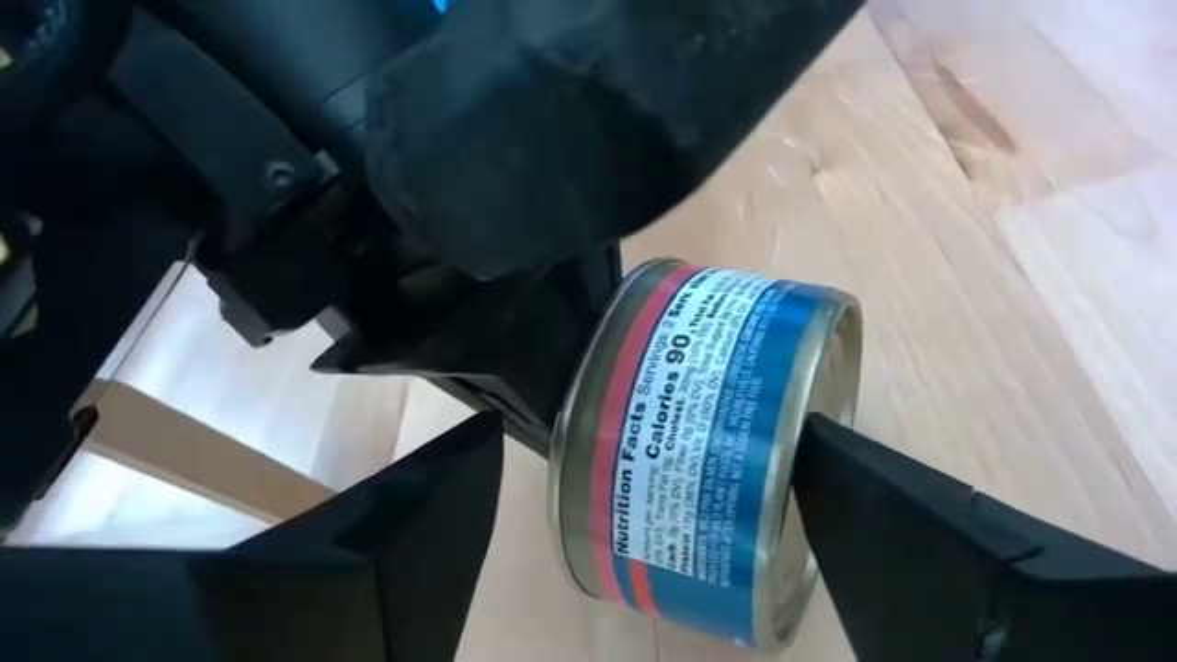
Query: how long is the canned seafood tin actually, not in the image
Result: 2.5 in
Query: Tell me how wide the canned seafood tin is.
Result: 1.5 in
Query: Say the depth of the canned seafood tin.
Result: 3.9 in
